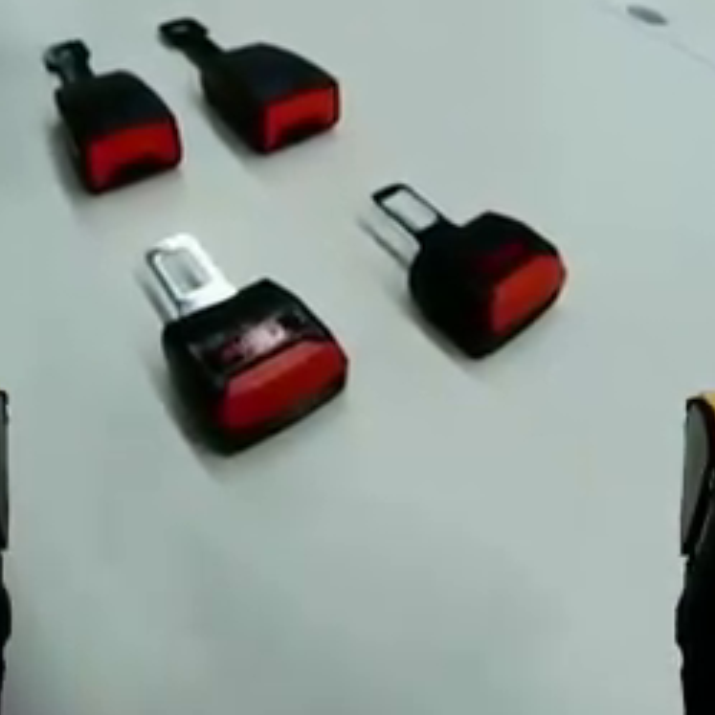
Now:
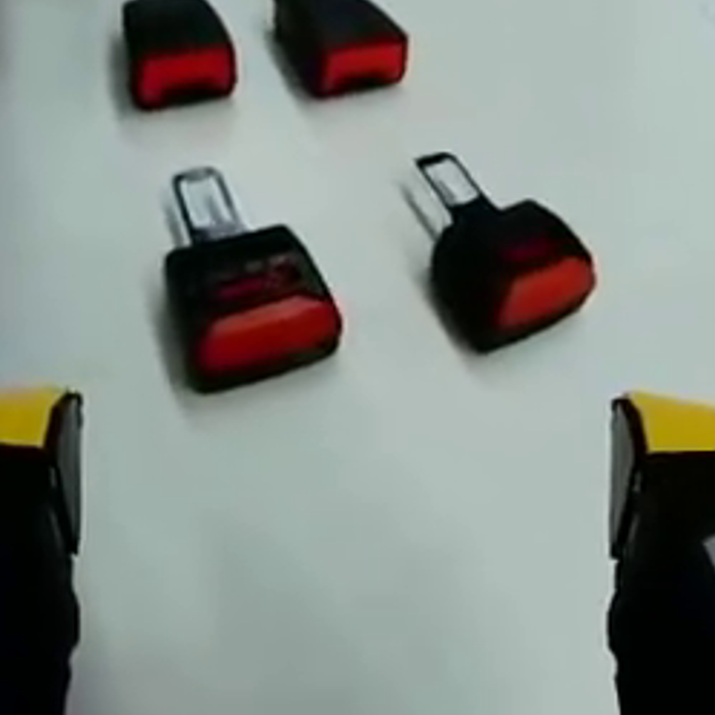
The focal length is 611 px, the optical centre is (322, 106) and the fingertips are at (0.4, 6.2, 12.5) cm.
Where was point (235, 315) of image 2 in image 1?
[245, 373]
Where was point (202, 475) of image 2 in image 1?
[248, 529]
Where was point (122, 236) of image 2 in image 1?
[108, 318]
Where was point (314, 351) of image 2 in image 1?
[327, 392]
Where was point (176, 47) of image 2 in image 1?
[116, 127]
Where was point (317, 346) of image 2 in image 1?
[328, 386]
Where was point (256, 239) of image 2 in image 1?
[246, 298]
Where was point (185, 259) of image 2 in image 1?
[182, 331]
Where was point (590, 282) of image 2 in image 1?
[561, 275]
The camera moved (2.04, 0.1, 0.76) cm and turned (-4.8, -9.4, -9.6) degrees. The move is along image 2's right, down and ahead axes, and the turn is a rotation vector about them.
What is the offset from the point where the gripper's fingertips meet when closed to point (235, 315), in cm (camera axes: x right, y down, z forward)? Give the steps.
Match in image 1: (245, 373)
Lens distortion: large, but it mostly cancels out here
Without the rotation = (245, 373) rotated by (4.8, 9.4, 9.6) degrees = (309, 304)
Disparity in x = 309 - 235 = 74 px
Pixels from centre = 309 - 322 = -13 px
Depth = (focal length * move right - pixels from centre * move ahead) / disparity = (611 * 2.04 - (-13) * 0.76) / 74 = (1246.44 - (-9.88)) / 74 = 1256.32 / 74 = 17.0 cm
Right of the camera: about -2.5 cm
Down from the camera: about 6.1 cm
From the fingertips = (right, down, depth) - fingertips = (-2.5, 6.1, 17.0) - (0.4, 6.2, 12.5) = (-2.9, -0.1, 4.5) cm
Between the fingers? no
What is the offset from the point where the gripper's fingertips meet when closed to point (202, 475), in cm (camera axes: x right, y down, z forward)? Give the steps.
Match in image 1: (248, 529)
Lens distortion: too large to triangulate
Depth: about 16.0 cm
Right of the camera: about -3.7 cm
Down from the camera: about 11.3 cm
From the fingertips = (right, down, depth) - fingertips = (-3.7, 11.3, 16.0) - (0.4, 6.2, 12.5) = (-4.1, 5.1, 3.5) cm
Between the fingers? no
